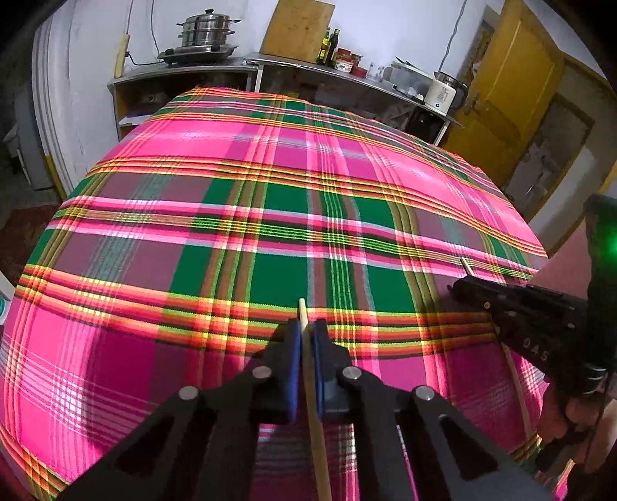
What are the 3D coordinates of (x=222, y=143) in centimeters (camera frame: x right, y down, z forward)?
(-8.9, -13.0, 22.0)

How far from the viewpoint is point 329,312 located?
0.449 feet

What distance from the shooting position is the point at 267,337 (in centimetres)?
12.0

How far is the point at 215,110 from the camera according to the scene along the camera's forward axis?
28.6cm

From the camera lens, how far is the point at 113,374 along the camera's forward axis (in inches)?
3.29

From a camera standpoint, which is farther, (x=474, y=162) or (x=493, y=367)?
(x=474, y=162)

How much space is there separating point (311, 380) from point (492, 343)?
0.166 m

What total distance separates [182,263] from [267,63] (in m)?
1.041

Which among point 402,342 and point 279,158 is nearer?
point 402,342

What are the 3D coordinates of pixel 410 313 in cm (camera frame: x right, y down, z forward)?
(7.2, 3.3, 14.9)

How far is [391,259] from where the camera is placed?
0.570 ft

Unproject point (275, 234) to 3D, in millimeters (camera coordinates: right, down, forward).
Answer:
(-20, -21, 162)

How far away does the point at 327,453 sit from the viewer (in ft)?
0.295

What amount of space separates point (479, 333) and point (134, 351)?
24.2cm

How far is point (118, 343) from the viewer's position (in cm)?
9.4

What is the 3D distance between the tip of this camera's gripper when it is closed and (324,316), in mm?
13

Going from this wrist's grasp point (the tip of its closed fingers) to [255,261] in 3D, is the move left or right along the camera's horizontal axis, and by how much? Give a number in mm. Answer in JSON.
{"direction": "left", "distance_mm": 31}

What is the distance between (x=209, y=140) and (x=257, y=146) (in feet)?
0.183

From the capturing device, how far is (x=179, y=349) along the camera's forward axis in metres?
0.104

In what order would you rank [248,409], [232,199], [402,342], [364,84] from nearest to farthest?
[248,409] → [402,342] → [232,199] → [364,84]

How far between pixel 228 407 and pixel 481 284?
187 mm

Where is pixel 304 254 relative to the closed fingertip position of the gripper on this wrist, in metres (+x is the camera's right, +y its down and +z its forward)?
(0.000, -0.042, 0.027)

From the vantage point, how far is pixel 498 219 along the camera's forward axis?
30.1 cm

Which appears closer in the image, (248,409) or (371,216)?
(248,409)

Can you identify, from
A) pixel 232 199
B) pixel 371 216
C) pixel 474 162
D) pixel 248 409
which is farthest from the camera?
pixel 474 162

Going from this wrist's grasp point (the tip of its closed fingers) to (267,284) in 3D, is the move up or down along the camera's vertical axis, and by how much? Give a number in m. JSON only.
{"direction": "up", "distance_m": 0.023}

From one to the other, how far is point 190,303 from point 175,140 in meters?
0.204
